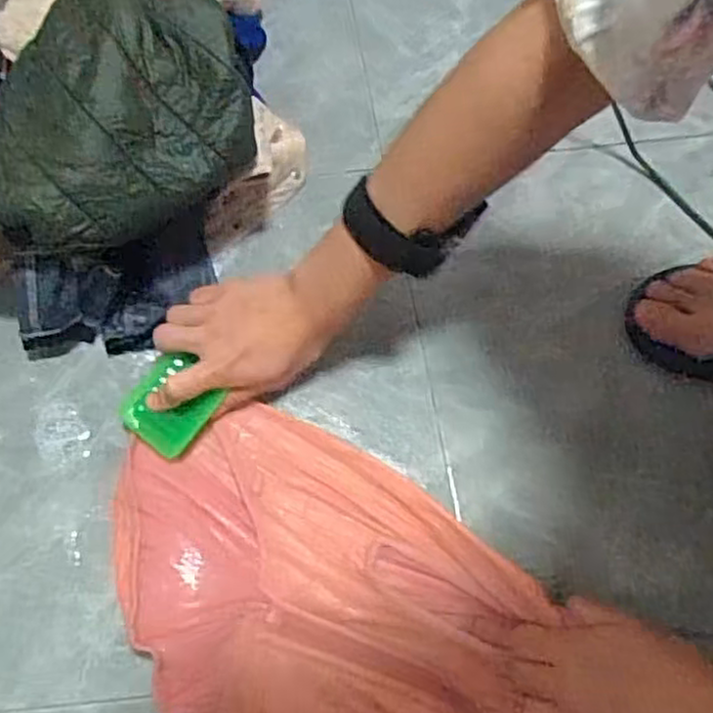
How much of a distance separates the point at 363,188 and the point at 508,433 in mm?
223

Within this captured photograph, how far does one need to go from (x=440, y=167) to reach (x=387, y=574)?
0.899ft

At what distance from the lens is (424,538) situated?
0.516 metres

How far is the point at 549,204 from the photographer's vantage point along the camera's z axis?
2.085 ft

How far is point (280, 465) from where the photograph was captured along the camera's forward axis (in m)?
0.532

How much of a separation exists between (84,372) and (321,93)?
34.5cm

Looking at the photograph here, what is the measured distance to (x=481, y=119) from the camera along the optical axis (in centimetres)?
38.4

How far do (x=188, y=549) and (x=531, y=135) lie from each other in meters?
0.338

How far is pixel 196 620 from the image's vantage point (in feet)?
1.531

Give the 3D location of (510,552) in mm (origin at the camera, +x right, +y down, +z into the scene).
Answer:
(105, 136, 531)

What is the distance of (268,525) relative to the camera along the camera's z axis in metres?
0.509

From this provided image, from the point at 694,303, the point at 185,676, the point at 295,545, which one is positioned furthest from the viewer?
the point at 694,303

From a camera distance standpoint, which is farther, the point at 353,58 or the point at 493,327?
the point at 353,58

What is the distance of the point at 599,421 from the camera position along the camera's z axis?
1.871 feet

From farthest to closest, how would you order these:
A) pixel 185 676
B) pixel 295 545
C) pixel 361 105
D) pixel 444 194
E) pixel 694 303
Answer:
pixel 361 105, pixel 694 303, pixel 295 545, pixel 185 676, pixel 444 194

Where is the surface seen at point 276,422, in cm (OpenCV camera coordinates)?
(-6.2, 4.9, 54.4)

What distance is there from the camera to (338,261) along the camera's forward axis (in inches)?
18.34

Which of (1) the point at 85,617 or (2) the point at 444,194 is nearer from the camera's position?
(2) the point at 444,194

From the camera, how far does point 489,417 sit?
0.562 m

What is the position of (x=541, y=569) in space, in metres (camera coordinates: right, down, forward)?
(0.125, 0.146, 0.527)

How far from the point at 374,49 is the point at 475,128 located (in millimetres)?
362

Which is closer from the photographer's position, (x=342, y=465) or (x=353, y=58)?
(x=342, y=465)

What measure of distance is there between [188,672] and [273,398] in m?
0.195
